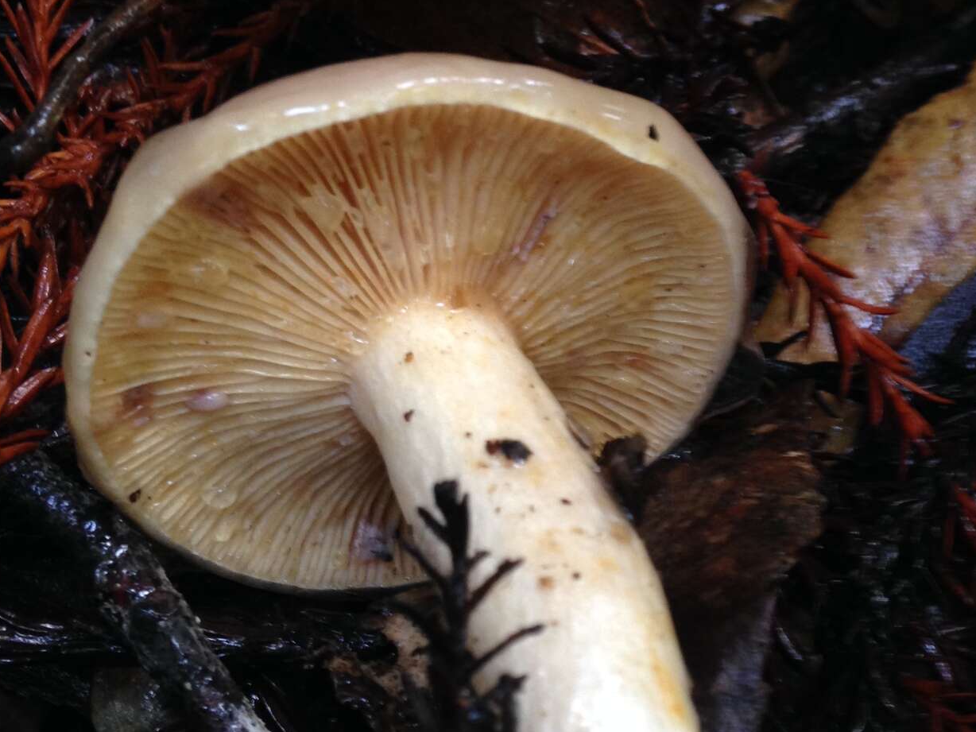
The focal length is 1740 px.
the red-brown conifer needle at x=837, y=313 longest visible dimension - 3 centimeters.
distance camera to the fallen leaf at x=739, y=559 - 16 centimeters.
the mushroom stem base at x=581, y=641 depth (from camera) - 15 centimeters.
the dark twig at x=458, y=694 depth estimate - 14 centimeters.
